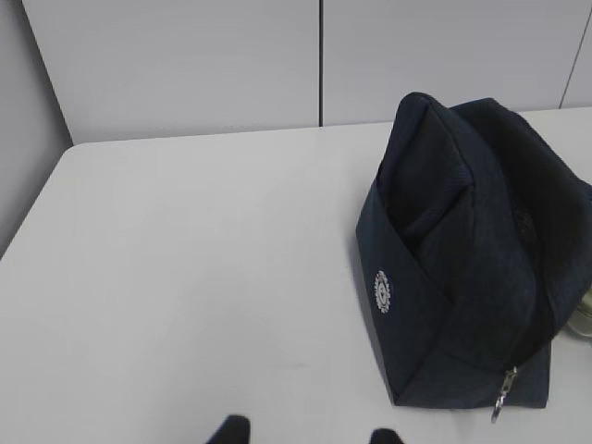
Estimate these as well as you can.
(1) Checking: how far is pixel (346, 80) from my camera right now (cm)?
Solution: About 74.2 cm.
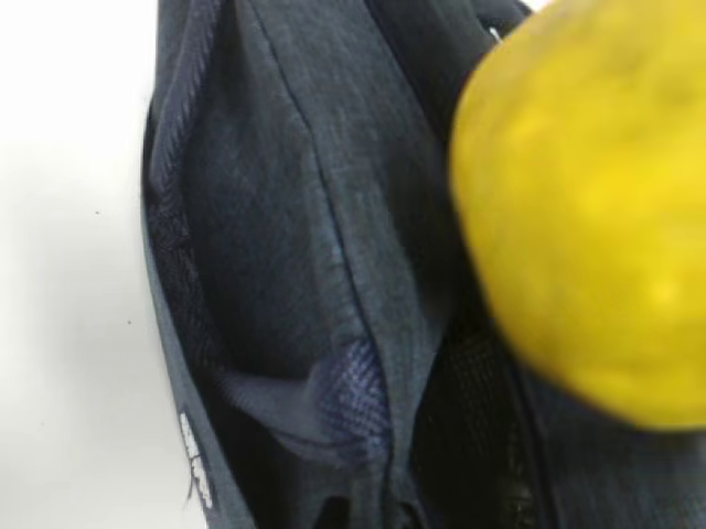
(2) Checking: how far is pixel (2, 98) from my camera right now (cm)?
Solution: About 36.5 cm.
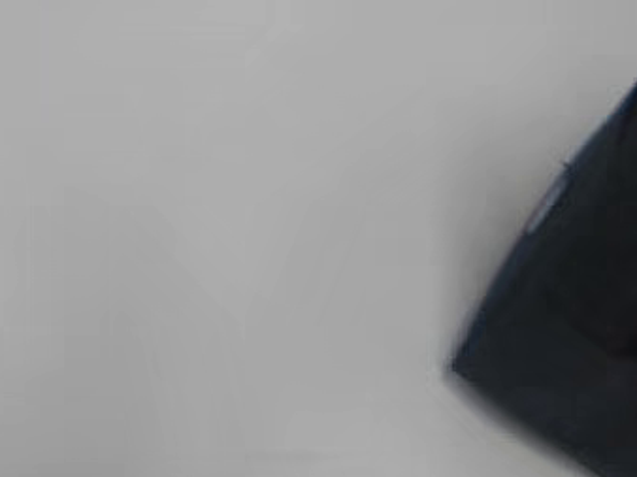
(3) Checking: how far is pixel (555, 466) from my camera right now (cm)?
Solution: About 43.5 cm.
